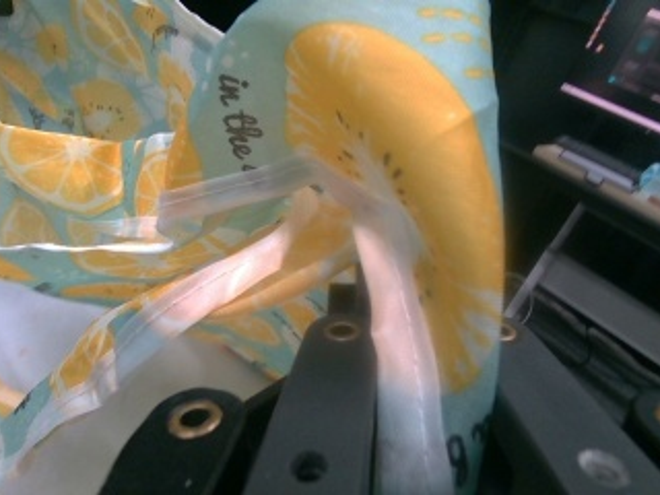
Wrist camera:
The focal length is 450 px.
Query: Estimate how far from the lens the point at (535, 137) is.
(a) 3506 millimetres (b) 1748 millimetres
Result: b
Query: Estimate how far from the lens the point at (409, 217) is.
(a) 119 millimetres (b) 24 millimetres (c) 41 millimetres (d) 70 millimetres
Result: d
Query: Estimate how far from the lens the point at (590, 207) is.
(a) 1393 millimetres (b) 496 millimetres (c) 700 millimetres (d) 987 millimetres
Result: d
Query: Estimate how far from the lens the point at (407, 215) is.
(a) 70 millimetres (b) 108 millimetres
Result: a
Query: Estimate how far from the lens the point at (545, 304) is.
(a) 1957 millimetres (b) 813 millimetres (c) 1262 millimetres (d) 524 millimetres
Result: a
